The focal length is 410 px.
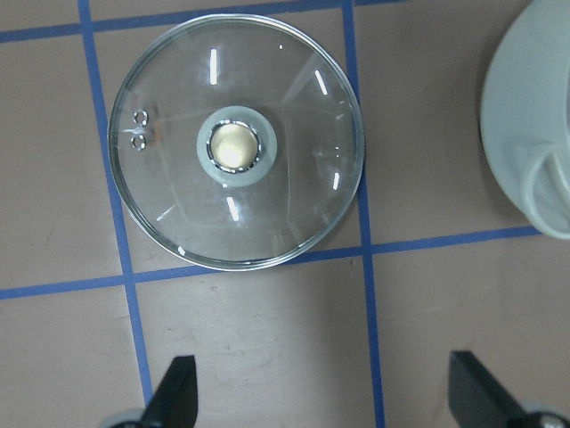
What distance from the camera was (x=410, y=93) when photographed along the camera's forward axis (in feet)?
1.300

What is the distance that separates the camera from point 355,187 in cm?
40.2

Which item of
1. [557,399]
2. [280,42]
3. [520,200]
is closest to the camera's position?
[520,200]

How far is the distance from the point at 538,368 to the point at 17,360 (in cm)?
54.9

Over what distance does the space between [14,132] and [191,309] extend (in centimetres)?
23.9

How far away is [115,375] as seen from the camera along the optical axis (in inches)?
16.77

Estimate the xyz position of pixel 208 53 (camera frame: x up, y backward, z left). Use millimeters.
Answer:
(147, -381, 74)

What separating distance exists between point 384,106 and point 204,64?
0.175m

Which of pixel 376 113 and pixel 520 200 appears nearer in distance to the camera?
pixel 520 200

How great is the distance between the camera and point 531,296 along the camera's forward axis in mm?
432

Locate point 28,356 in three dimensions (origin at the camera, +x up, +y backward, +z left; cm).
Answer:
(-14.6, -41.9, 26.6)

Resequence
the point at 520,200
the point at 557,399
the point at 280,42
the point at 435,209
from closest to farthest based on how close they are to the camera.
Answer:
the point at 520,200, the point at 280,42, the point at 435,209, the point at 557,399

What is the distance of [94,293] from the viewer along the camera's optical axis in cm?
41.3

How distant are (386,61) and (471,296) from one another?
25.4 cm

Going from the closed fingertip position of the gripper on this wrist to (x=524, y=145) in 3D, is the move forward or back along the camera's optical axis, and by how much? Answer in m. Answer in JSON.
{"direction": "forward", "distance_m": 0.152}

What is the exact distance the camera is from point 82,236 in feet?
1.325

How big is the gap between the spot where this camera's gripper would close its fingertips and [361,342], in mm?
289

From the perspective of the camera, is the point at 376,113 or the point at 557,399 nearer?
the point at 376,113

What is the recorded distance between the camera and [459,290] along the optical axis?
0.427 metres

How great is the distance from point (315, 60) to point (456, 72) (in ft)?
0.447

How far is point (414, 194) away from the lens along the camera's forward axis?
0.411 meters

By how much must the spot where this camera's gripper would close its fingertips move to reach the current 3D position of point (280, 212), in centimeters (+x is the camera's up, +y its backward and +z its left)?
(5.9, -24.7, 2.1)

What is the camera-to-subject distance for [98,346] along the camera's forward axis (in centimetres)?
42.1

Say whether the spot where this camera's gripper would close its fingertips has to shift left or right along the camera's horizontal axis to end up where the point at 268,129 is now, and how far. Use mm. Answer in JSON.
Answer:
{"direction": "left", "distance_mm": 29}

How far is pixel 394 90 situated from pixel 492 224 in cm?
16.8

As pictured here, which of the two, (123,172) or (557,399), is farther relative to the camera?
(557,399)

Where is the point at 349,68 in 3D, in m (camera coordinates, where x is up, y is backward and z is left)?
(0.138, -0.391, -0.058)
